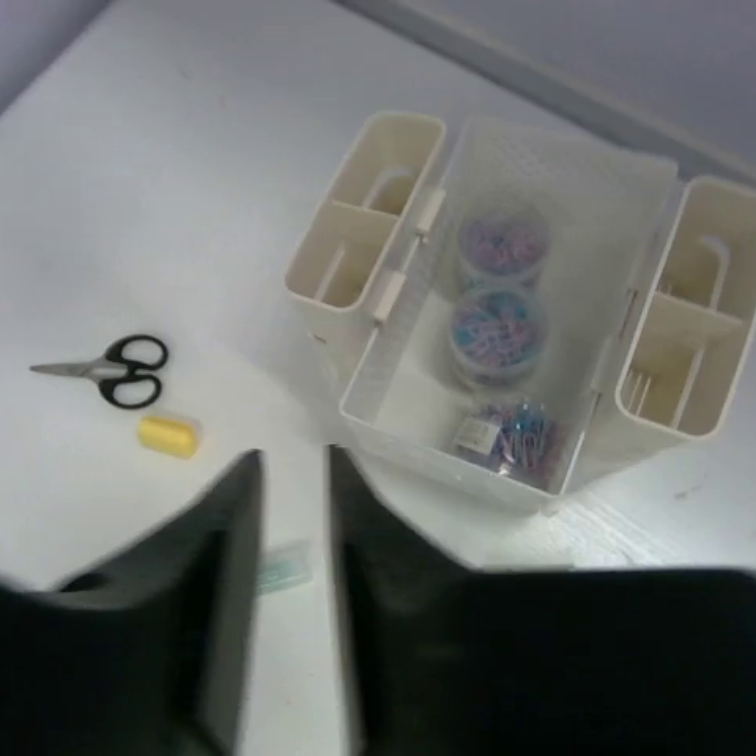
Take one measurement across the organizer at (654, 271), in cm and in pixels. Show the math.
True span ≈ 20.7 cm
Opposite edges: (299, 246), (735, 376)
Span in the image = √((735 − 299)² + (376 − 246)²) = 455 px
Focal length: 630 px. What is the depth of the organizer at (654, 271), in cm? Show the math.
Depth = focal length × true span / span in the image = 630 × 20.7 / 455 = 28.7 cm
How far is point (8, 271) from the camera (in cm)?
52.4
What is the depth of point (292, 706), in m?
0.380
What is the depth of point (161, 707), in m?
0.057
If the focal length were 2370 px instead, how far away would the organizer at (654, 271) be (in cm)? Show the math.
Depth = focal length × true span / span in the image = 2370 × 20.7 / 455 = 107.8 cm
